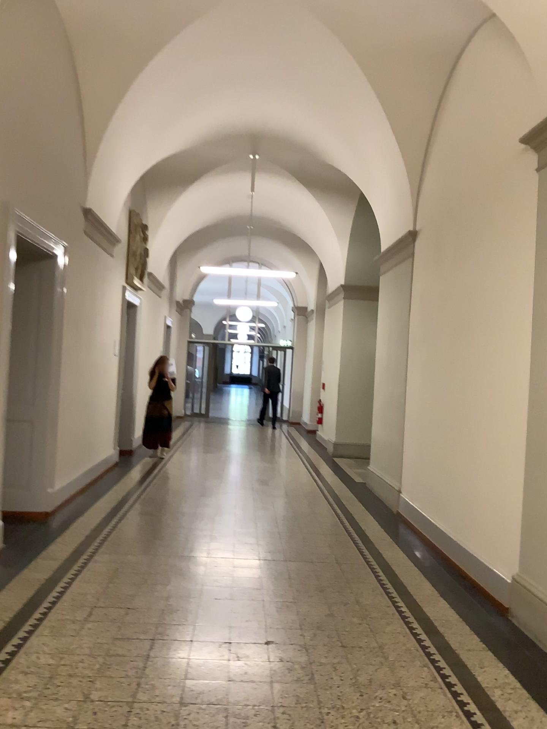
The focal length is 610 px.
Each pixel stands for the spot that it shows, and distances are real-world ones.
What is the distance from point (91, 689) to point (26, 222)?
10.7ft

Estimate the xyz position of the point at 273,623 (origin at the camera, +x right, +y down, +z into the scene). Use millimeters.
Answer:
(-7, 1487, 3453)

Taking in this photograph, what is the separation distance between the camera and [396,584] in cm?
419

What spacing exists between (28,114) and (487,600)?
4724 millimetres

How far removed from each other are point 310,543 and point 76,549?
1831 millimetres

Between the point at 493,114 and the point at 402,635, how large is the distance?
363cm

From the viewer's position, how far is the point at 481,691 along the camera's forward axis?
2838 millimetres

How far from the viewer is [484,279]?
4555 millimetres

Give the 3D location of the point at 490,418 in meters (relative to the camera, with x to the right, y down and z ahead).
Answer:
(1.53, 0.40, 4.32)

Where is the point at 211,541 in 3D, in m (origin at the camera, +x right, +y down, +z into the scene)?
(-0.52, 1.45, 4.92)

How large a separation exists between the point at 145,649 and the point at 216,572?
1.18 m

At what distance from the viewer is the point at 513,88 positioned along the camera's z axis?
416 cm

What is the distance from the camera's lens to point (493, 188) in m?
4.41

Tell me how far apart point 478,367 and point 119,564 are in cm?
300

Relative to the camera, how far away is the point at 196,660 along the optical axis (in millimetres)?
2979

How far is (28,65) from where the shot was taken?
4500mm

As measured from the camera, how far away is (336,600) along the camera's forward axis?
12.6 feet

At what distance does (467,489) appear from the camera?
183 inches
